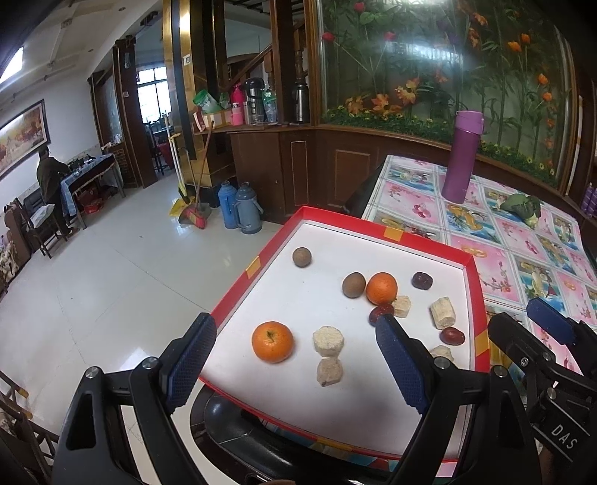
When the red date at column 450, row 335 is moved to the purple bottle at column 469, row 122, is the motion up or down in the image?
(a) up (b) down
=> a
Moving the purple bottle at column 469, row 122 so it sits at the orange at column 272, row 341: farther from the camera, or closer to the camera?
(a) farther (b) closer
=> b
Find the red date at column 450, row 335 in the image. Is the orange at column 272, row 341 to the right or left of it?
(a) left (b) right
=> a
Compared to the brown ball at column 353, row 285, is the purple bottle at column 469, row 122 down or up on screen?
(a) up (b) down
=> a
vertically in the picture, does the orange at column 272, row 341 go down or up to reach the purple bottle at column 469, row 122?
(a) up (b) down
=> a
